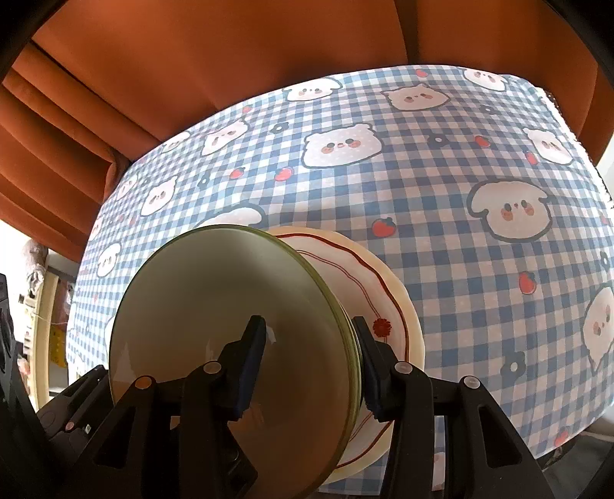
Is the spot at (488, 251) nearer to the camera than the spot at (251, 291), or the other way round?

the spot at (251, 291)

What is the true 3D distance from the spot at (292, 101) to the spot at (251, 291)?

around 0.381 meters

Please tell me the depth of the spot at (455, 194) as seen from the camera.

around 0.199 meters

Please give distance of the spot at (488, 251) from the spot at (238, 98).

around 0.512 meters

